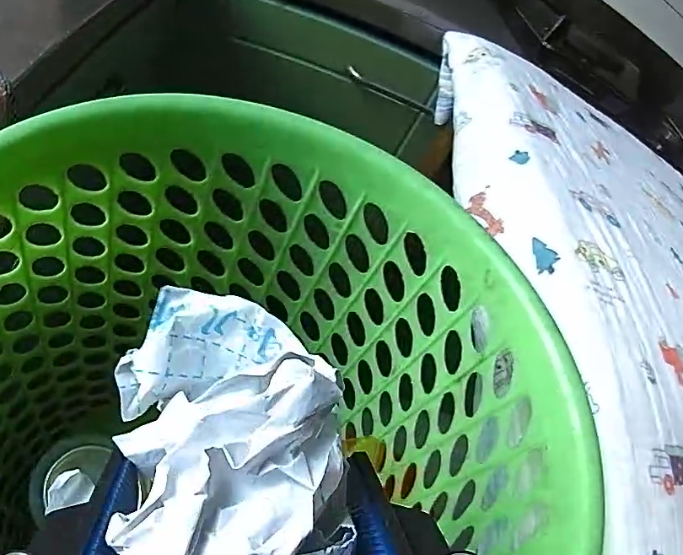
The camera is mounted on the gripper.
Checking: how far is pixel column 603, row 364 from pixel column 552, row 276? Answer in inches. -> 2.6 inches.
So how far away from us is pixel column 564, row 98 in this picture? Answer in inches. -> 20.6 inches.
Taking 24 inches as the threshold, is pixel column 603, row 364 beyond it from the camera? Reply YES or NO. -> NO.
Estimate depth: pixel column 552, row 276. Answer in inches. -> 11.6 inches.
